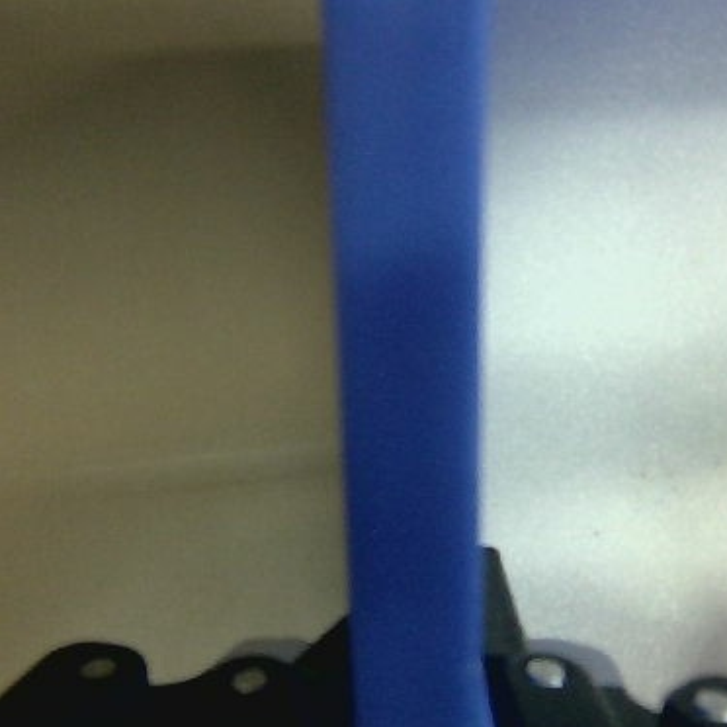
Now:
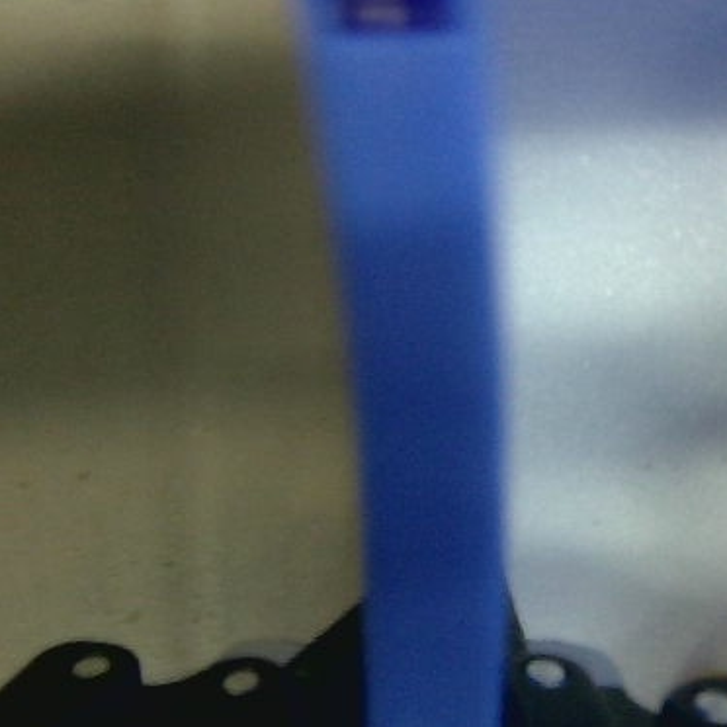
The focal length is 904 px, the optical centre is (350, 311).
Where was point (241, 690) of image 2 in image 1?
on the gripper
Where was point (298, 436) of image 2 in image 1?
out of view
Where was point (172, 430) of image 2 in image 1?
out of view
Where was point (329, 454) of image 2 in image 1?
out of view
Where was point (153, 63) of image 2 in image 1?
out of view
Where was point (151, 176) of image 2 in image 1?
out of view
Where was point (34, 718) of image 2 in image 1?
on the gripper
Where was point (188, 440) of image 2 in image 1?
out of view
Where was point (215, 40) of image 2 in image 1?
out of view
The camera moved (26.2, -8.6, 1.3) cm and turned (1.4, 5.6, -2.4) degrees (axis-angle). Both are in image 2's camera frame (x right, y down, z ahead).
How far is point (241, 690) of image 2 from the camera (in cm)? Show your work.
Match in image 1: it moves with the camera, so can't triangulate
Depth ≈ 10.8 cm
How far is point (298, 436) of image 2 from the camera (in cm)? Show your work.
Match in image 1: out of view, so can't triangulate
Depth ≈ 28.7 cm
